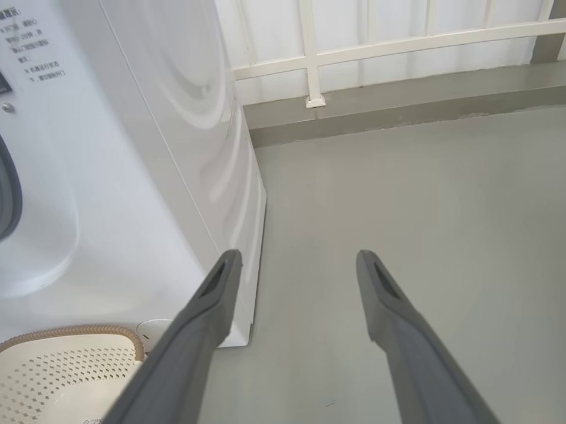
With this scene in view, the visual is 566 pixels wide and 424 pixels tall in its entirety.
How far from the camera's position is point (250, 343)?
0.521 meters

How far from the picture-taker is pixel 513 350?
0.429m

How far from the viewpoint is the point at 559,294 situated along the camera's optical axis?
0.480 m

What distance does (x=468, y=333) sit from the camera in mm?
463

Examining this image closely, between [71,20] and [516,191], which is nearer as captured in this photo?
[71,20]

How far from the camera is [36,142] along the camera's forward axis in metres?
0.269

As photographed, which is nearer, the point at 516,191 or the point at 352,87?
the point at 516,191

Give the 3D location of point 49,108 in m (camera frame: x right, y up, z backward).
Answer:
(-0.182, 0.081, -0.231)

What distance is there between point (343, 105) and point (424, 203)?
1.836ft

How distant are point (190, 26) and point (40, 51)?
0.260 metres

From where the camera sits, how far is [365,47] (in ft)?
3.502

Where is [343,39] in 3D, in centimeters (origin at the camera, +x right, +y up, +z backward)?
(21.7, 62.4, -108.5)

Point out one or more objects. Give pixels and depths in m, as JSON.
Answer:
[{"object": "white railing", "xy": [384, 47], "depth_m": 1.060}, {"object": "basket", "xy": [53, 377], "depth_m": 0.487}]

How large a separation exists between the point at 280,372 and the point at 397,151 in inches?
29.91

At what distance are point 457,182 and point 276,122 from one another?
656 mm

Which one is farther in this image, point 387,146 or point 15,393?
point 387,146

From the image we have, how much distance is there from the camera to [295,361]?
480 mm

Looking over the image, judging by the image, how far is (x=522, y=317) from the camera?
0.465 m
